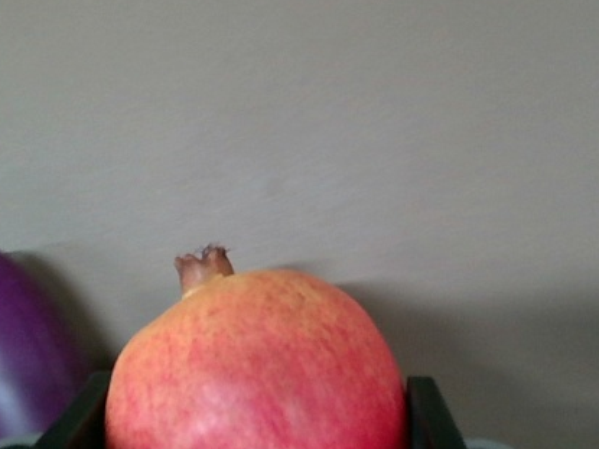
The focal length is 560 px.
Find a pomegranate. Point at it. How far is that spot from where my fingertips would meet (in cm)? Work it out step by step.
Where the fingertips would meet: pixel (268, 394), depth ≈ 16.4 cm
Pomegranate: pixel (259, 416), depth ≈ 11.2 cm
Ahead = object depth − fingertip depth = 11.2 − 16.4 = -5.2 cm
Right of the fingertips ≈ 0.2 cm
Down from the fingertips ≈ -1.5 cm
Total distance = √(ahead² + right² + down²) = √((-5.2)² + 0.2² + (-1.5)²) = 5.4 cm
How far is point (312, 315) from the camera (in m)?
0.130
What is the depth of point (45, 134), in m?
0.231
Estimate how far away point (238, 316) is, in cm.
12.5
